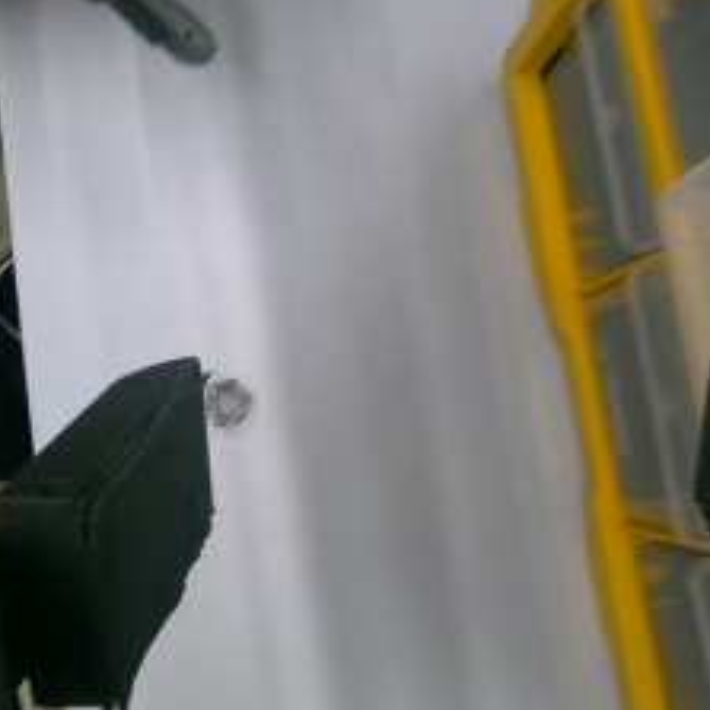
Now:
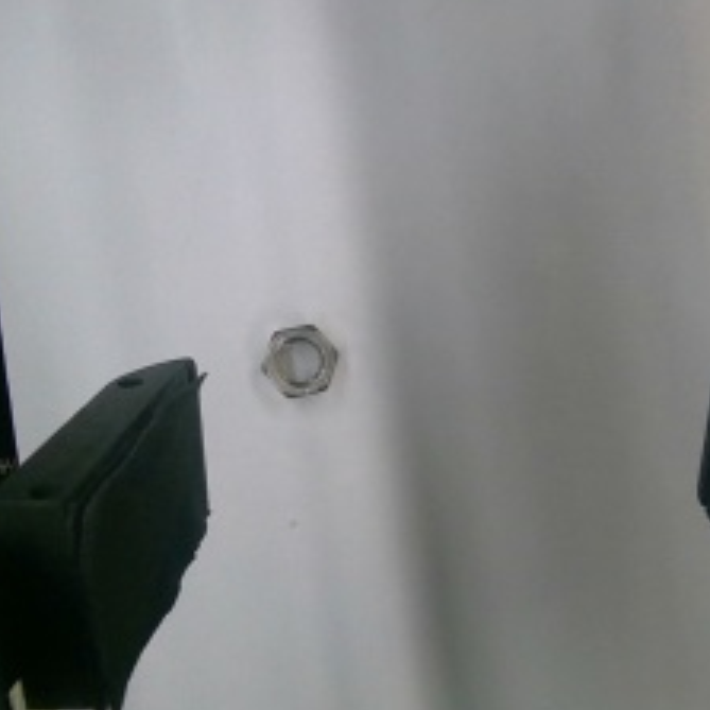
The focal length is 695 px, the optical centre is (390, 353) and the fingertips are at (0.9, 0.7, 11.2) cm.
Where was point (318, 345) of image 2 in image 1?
[237, 393]
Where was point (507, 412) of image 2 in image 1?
[366, 437]
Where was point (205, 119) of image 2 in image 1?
[166, 245]
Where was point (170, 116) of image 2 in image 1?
[143, 244]
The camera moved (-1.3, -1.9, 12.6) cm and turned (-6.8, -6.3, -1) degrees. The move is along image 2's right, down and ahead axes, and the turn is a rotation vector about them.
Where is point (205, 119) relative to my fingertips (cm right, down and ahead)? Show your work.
Same point in image 1: (166, 245)
Lens distortion: small
Corrected for the turn = (166, 245) rotated by (6.8, 6.3, 1) degrees = (246, 160)
Shift in x = 246 - 205 = 41 px
Pixels from centre = 246 - 390 = -144 px
Depth = (focal length * move right - pixels from centre * move ahead) / shift = (695 * (-1.3) - (-144) * 12.6) / 41 = (-903.5 - (-1814.4)) / 41 = 910.9 / 41 = 22.2 cm
Right of the camera = (x - centre x) * depth / focal length = (205 - 390) * 22.2 / 695 = -5.9 cm
Down from the camera = (y - centre y) * depth / focal length = (119 - 353) * 22.2 / 695 = -7.5 cm
From the fingertips = (right, down, depth) - fingertips = (-5.9, -7.5, 22.2) - (0.9, 0.7, 11.2) = (-6.8, -8.2, 11.0) cm
Between the fingers? no
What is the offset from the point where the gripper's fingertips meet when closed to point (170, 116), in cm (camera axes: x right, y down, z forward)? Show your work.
Same point in image 1: (143, 244)
Lens distortion: small
Corrected for the turn = (143, 244) rotated by (6.8, 6.3, 1) degrees = (224, 159)
Shift in x = 224 - 170 = 54 px
Pixels from centre = 224 - 390 = -166 px
Depth = (focal length * move right - pixels from centre * move ahead) / shift = (695 * (-1.3) - (-166) * 12.6) / 54 = (-903.5 - (-2091.6)) / 54 = 1188.1 / 54 = 22.0 cm
Right of the camera = (x - centre x) * depth / focal length = (170 - 390) * 22.0 / 695 = -7.0 cm
Down from the camera = (y - centre y) * depth / focal length = (116 - 353) * 22.0 / 695 = -7.5 cm
From the fingertips = (right, down, depth) - fingertips = (-7.0, -7.5, 22.0) - (0.9, 0.7, 11.2) = (-7.9, -8.2, 10.8) cm
Between the fingers? no
